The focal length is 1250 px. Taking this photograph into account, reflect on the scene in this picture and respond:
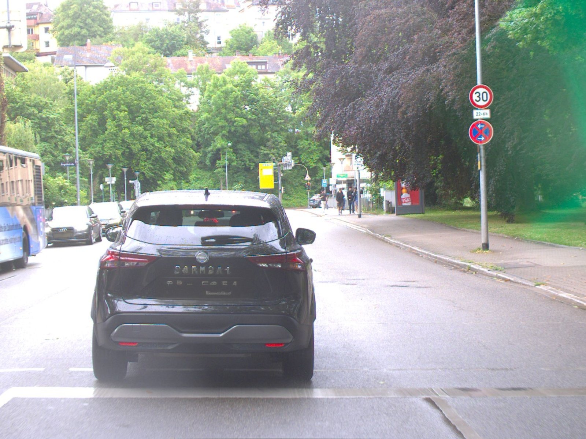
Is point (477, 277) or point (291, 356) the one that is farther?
point (477, 277)

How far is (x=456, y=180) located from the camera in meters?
59.9

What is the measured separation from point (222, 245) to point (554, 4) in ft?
52.5

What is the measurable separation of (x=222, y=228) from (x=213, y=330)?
0.78 meters

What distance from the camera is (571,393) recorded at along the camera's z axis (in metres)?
10.0

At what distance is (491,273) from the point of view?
25.5 meters

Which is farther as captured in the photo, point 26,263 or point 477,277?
point 26,263

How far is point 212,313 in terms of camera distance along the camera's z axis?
9.48 metres

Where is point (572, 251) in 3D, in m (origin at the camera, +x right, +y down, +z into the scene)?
(6.46, 0.73, 29.08)

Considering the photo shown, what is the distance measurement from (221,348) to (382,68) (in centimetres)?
4219

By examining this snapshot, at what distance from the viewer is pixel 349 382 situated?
10.6 metres

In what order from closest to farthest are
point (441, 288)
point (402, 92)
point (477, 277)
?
point (441, 288) → point (477, 277) → point (402, 92)

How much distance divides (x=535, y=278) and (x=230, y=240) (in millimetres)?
13727

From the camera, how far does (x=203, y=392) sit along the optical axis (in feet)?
31.7

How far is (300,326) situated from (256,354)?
39 cm

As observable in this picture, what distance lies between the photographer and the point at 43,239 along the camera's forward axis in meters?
31.6

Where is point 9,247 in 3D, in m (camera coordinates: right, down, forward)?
(-6.22, 0.60, 27.40)

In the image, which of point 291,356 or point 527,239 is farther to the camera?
point 527,239

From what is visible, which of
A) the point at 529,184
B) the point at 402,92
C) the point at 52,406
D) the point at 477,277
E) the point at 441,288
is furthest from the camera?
the point at 529,184

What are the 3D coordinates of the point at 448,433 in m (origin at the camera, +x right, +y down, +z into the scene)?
(1.02, 1.39, 8.24)

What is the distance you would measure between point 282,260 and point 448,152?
4877cm

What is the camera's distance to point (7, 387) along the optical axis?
1005 centimetres

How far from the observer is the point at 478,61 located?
3669cm
